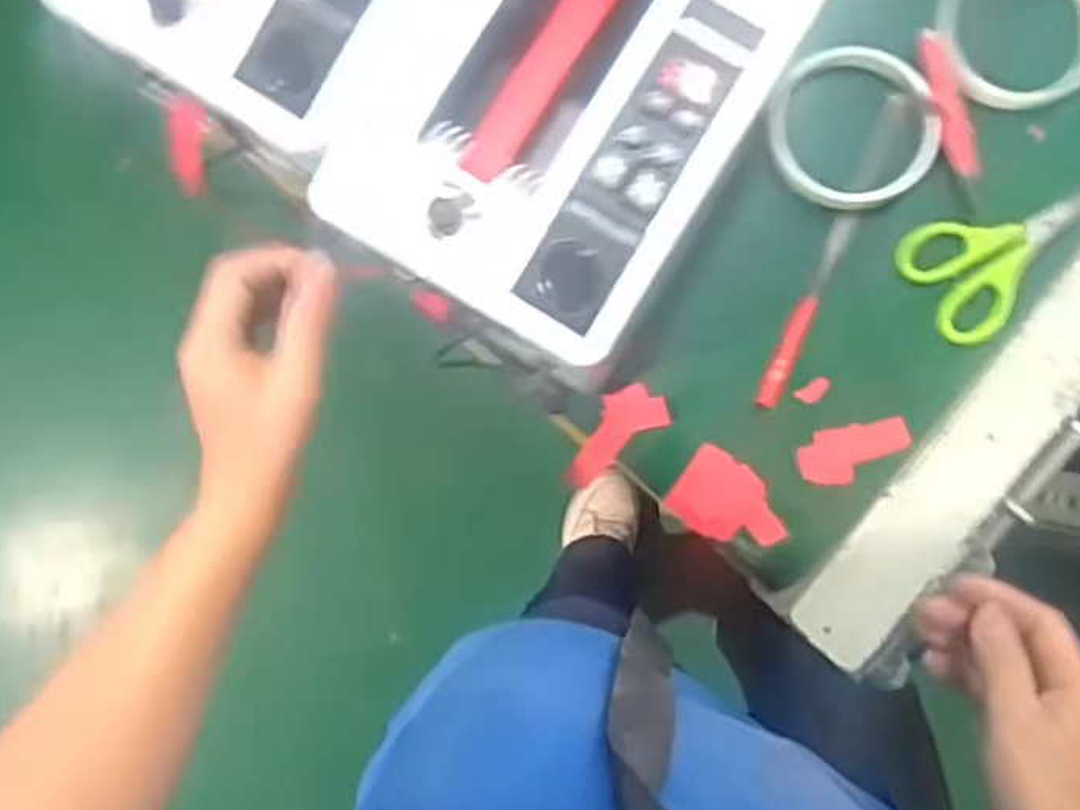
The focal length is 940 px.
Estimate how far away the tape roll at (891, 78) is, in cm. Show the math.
Endpoints: (766, 129), (941, 131)
Physical size: about 9.1 cm
Size in the image = sqrt((941 - 766)^2 + (131 - 129)^2) = 175 px
Depth = focal length * physical size / size in the image = 940 * 9.1 / 175 = 48.9 cm
